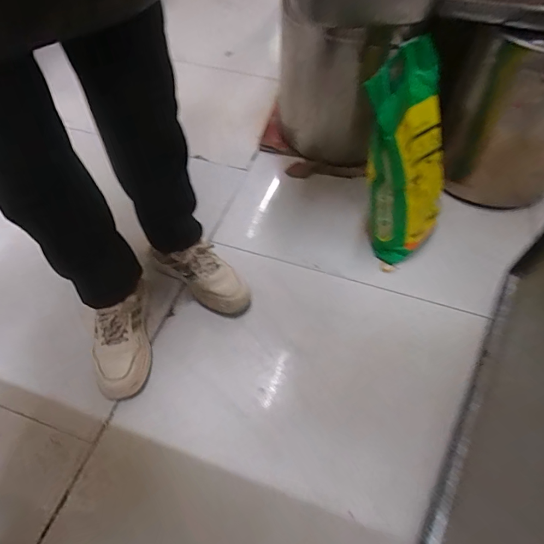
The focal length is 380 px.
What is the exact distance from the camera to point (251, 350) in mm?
797

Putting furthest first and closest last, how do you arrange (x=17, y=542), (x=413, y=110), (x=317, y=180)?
(x=317, y=180), (x=413, y=110), (x=17, y=542)

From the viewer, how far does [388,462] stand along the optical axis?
0.681m

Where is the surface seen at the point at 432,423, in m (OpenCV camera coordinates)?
(0.308, 0.291, 0.722)

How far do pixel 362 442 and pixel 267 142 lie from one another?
0.883 metres

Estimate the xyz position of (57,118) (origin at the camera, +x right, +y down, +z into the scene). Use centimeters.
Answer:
(-31.1, -22.3, 54.5)

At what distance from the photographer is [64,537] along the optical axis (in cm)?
61.6

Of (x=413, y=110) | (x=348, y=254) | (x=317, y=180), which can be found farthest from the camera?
(x=317, y=180)

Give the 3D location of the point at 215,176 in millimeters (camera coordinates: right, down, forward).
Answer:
(-163, -277, 1086)

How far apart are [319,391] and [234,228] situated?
0.475 metres

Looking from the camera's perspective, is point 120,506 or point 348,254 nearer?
point 120,506

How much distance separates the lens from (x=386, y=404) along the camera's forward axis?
2.491 feet

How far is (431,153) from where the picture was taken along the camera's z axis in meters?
0.829

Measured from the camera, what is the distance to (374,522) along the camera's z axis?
0.619 metres

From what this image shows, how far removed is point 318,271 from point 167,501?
576 mm

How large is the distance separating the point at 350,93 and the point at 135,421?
86.5 cm

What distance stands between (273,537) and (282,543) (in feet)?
0.051

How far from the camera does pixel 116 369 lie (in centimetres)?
71.7

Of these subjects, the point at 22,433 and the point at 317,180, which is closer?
the point at 22,433

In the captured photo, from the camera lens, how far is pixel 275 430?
71.8 centimetres

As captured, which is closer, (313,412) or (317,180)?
(313,412)

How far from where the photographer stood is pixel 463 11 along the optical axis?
900 mm

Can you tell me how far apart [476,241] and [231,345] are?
68.3 centimetres
